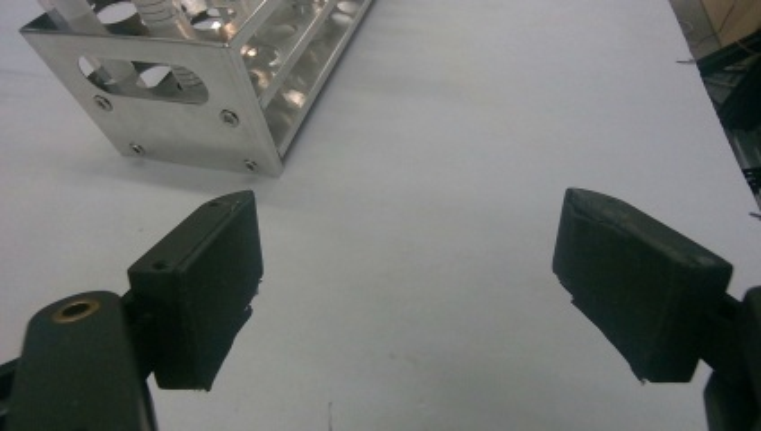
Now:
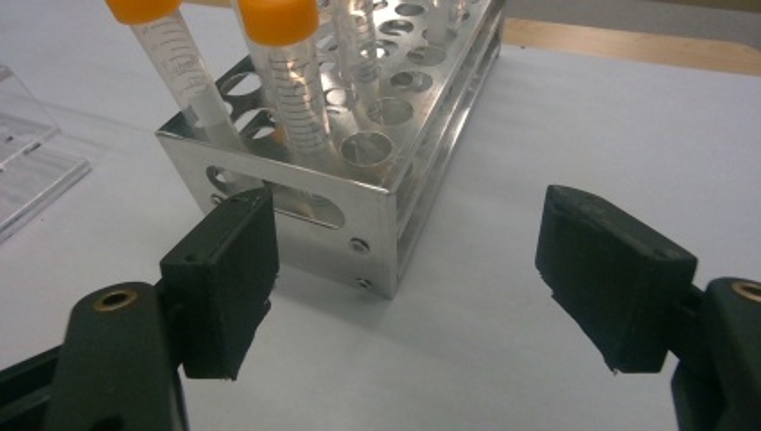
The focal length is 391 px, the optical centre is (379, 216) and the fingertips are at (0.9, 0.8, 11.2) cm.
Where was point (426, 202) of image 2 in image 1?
[306, 91]
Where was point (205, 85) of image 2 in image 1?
out of view
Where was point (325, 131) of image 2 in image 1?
[176, 7]
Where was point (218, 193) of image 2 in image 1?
[100, 92]
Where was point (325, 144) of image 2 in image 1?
[178, 19]
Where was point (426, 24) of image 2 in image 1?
out of view
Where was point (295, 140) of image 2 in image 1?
[146, 15]
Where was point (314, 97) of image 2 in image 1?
out of view
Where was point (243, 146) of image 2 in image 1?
[103, 29]
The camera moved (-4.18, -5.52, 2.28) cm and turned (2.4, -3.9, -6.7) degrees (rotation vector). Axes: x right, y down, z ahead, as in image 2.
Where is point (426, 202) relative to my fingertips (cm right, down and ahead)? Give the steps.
Same point in image 1: (306, 91)
Lens distortion: small
Without the rotation = (306, 91) rotated by (-2.4, 3.9, 6.7) degrees = (348, 104)
Parallax in y = 104 − 202 = -98 px
Pixels from centre = 104 − 216 = -112 px
Depth = (focal length × move down − pixels from centre × move ahead) ÷ parallax = (391 × (-5.52) − (-112) × 2.28) ÷ (-98) = (-2158.32 − (-255.36)) ÷ (-98) = -1902.96 ÷ (-98) = 19.4 cm
Right of the camera = (x − centre x) × depth ÷ focal length = (426 − 379) × 19.4 ÷ 391 = 2.3 cm
Down from the camera = (y − centre y) × depth ÷ focal length = (202 − 216) × 19.4 ÷ 391 = -0.7 cm
Offset = (right, down, depth) − fingertips = (2.3, -0.7, 19.4) − (0.9, 0.8, 11.2) = (1.4, -1.5, 8.2) cm
Between the fingers? no
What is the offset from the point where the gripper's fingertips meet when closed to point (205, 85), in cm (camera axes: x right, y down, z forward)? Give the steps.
Same point in image 1: out of view, so can't triangulate
Depth ≈ 14.4 cm
Right of the camera = (x − centre x) × depth ÷ focal length = (205 − 379) × 14.4 ÷ 391 = -6.4 cm
Down from the camera = (y − centre y) × depth ÷ focal length = (85 − 216) × 14.4 ÷ 391 = -4.8 cm
Offset = (right, down, depth) − fingertips = (-6.4, -4.8, 14.4) − (0.9, 0.8, 11.2) = (-7.3, -5.6, 3.2) cm
Between the fingers? no
